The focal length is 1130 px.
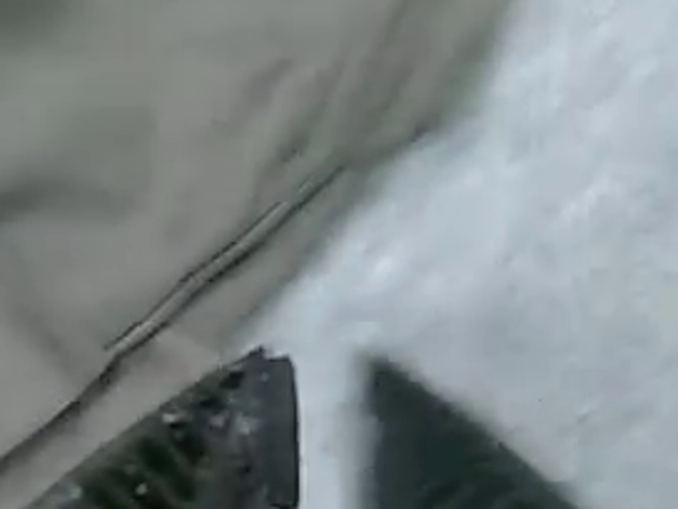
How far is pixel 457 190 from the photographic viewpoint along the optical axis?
27.1 cm

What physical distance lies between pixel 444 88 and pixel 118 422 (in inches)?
4.25

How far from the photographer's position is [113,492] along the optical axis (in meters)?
0.11

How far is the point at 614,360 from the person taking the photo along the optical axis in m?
0.29

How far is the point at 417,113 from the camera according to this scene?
0.27 m

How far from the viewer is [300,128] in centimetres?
25.6

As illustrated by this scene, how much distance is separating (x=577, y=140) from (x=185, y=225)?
0.336ft

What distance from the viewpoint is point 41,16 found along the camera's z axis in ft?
0.77

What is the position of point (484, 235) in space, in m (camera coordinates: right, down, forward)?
(0.035, -0.005, 0.274)

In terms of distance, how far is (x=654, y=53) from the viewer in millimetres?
292

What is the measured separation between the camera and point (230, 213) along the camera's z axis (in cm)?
25.0

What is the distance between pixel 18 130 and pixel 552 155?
128mm

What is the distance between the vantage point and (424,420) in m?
0.12

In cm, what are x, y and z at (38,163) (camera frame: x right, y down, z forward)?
(-6.2, -1.9, 23.5)

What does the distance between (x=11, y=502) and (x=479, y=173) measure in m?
0.13

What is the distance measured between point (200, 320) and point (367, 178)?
5.1 cm

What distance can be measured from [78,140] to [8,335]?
0.04m

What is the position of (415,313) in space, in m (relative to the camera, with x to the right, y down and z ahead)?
(0.018, 0.014, 0.267)
